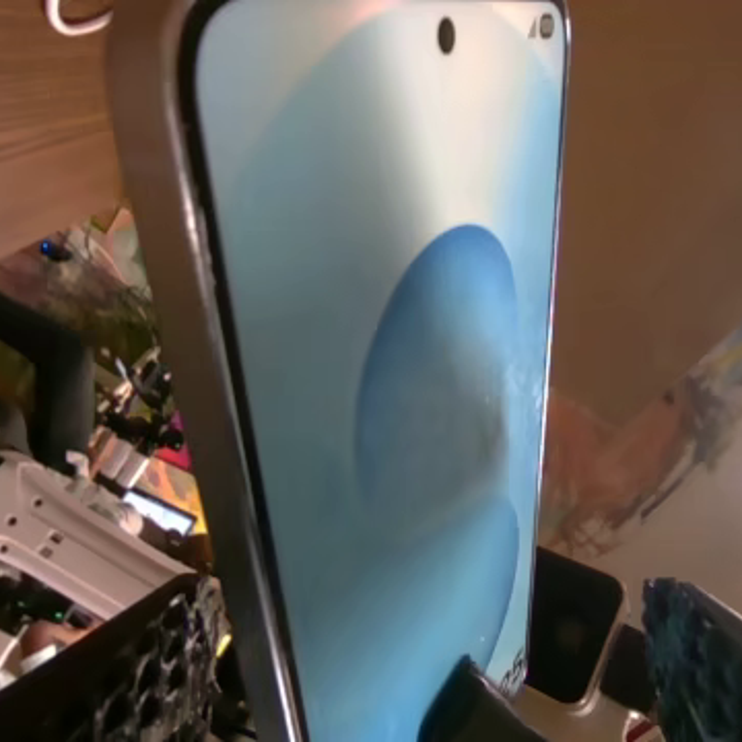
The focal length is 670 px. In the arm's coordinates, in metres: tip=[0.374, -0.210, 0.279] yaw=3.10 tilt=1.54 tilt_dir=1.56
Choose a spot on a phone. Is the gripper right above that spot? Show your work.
Phone: at (341, 124)
Where the gripper would land: (360, 564)
Error right in the image: about 0.045 m (measured in the arm's xy plane; from this camera angle, the point appears left of the landing spot)
Error up in the image: about -0.006 m (measured in the arm's xy plane; from this camera angle, the point appears above the landing spot)
Image right, in the arm's axes = (cos(yaw), sin(yaw)) = (cos(3.10), sin(3.10)) = (-0.999, 0.042)
Image up, in the arm's axes = (-sin(yaw), cos(yaw)) = (-0.042, -0.999)
Move = error right * image right + error up * image up = 0.045 * (-0.999, 0.042) + (-0.006) * (-0.042, -0.999) = (-0.045, 0.008) m
Target = tip + move = (0.374, -0.210) + (-0.045, 0.008) = (0.329, -0.202) m
Distance to move = sqrt((-0.045)^2 + 0.008^2) = 0.046 m
Lined up (within 0.02 m)? 0.046 >= 0.02, so no
